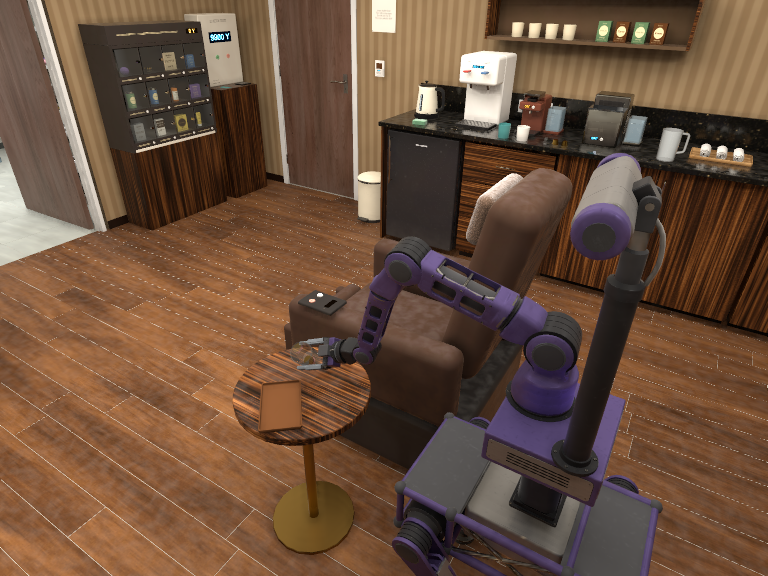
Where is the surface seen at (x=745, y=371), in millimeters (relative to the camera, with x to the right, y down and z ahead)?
(1882, 435, 2636)

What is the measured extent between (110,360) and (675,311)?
3.268 metres

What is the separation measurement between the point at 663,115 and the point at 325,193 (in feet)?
9.412

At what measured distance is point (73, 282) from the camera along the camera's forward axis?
333.0cm

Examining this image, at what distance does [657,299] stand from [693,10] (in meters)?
1.647

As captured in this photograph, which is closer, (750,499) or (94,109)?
(750,499)

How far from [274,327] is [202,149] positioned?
212.2cm

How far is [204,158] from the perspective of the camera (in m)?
4.294

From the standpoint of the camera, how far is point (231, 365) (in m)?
2.619

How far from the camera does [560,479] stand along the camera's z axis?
3.338 ft

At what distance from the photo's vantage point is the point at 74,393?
2.423 metres

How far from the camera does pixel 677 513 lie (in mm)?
1907

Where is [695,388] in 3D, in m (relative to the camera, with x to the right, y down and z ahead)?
(1.548, 0.499, 2.516)

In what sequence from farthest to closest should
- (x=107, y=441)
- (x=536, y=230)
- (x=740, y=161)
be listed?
(x=740, y=161), (x=107, y=441), (x=536, y=230)

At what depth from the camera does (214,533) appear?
1811mm

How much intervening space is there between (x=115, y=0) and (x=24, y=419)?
2.992 m

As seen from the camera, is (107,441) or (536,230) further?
(107,441)

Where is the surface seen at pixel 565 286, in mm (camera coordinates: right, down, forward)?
(1210, -10, 3375)

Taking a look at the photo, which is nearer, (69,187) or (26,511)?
(26,511)

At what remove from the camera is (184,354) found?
2.692 m

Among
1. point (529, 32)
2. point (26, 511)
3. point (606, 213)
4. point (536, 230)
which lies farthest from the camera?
point (529, 32)

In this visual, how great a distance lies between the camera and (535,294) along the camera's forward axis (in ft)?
10.761

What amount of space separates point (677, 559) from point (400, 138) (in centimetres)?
280.4
